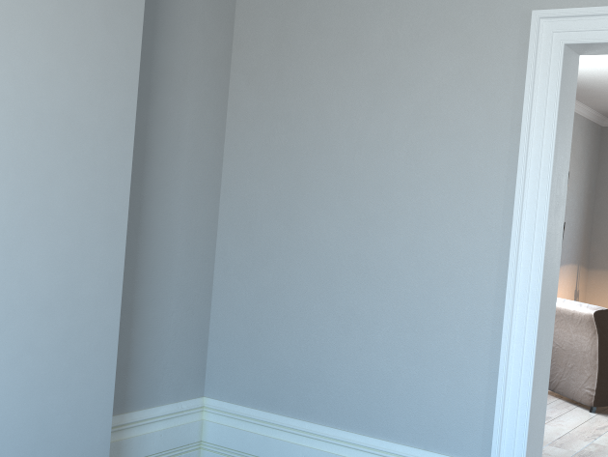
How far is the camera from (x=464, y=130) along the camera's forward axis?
3.59 m

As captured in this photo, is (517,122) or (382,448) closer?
(517,122)

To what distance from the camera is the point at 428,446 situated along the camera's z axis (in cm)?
364

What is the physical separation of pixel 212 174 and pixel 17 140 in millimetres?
1418

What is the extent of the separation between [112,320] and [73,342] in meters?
0.20

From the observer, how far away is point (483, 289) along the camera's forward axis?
3528 millimetres

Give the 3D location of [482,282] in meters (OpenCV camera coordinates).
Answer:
(0.74, 0.22, 3.53)

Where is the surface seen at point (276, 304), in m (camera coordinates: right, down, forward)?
(-0.13, 0.36, 4.09)

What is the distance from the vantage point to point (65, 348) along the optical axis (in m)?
3.15

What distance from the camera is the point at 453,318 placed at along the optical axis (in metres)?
3.60

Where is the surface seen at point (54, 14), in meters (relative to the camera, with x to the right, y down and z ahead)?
(-0.87, -0.75, 2.99)

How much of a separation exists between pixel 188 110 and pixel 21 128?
1.22 metres

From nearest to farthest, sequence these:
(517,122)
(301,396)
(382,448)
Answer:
(517,122)
(382,448)
(301,396)

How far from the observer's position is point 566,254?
953 centimetres

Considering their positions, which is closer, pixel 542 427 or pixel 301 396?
pixel 542 427

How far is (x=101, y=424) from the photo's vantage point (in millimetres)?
3343

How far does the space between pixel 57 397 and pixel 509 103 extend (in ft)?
6.91

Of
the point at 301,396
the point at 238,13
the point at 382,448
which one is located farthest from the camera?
the point at 238,13

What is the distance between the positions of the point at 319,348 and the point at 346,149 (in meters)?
0.92

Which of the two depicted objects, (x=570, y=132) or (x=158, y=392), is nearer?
(x=570, y=132)

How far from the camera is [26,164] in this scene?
2.95m

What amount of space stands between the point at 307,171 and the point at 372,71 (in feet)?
1.81

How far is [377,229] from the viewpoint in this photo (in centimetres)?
380
